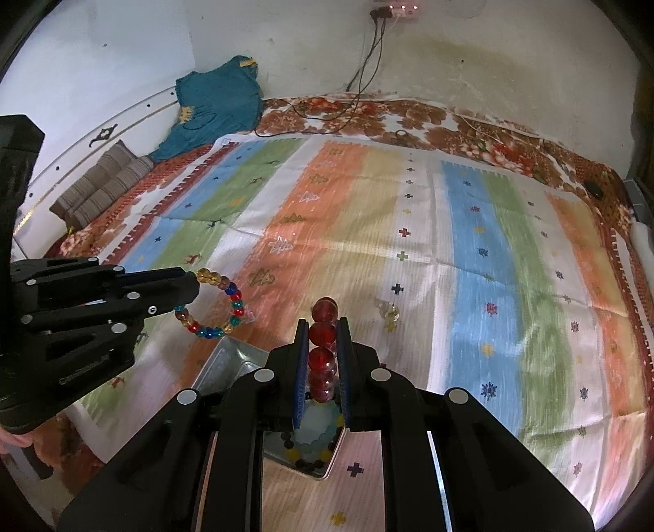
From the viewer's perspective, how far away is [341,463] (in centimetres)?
19.2

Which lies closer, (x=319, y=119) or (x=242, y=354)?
(x=242, y=354)

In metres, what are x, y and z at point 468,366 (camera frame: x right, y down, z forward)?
(0.170, 0.119, 0.249)

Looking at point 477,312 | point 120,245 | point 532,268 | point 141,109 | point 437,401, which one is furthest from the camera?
point 141,109

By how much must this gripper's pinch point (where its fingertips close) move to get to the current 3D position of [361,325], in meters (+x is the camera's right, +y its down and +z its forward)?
(0.042, 0.035, 0.172)

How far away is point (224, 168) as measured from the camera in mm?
599

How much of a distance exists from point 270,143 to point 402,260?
0.56m

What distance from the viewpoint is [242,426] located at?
0.174 ft

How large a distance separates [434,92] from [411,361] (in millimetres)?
924

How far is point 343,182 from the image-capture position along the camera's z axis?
0.51 m

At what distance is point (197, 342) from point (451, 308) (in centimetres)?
33.5

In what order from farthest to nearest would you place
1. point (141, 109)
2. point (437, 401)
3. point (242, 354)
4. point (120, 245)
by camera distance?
point (141, 109), point (120, 245), point (242, 354), point (437, 401)

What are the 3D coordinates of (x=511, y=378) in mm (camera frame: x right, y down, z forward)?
(231, 139, 229)

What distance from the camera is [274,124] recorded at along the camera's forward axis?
77.2 cm

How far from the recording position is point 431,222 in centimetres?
41.0

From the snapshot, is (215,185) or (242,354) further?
(215,185)

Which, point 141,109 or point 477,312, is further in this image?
point 141,109

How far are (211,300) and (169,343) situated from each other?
8.8 cm

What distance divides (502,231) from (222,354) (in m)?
0.50

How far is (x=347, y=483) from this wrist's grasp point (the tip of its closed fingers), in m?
0.18

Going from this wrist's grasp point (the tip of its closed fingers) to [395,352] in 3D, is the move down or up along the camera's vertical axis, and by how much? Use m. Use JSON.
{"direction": "down", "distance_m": 0.061}

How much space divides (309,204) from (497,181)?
1.618ft

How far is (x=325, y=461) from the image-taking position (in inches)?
7.61

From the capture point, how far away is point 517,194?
0.48 metres

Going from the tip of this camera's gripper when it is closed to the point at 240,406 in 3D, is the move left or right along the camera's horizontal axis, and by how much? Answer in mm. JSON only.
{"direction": "left", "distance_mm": 26}

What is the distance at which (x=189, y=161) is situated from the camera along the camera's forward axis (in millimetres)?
676

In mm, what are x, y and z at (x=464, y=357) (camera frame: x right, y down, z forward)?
(167, 109, 259)
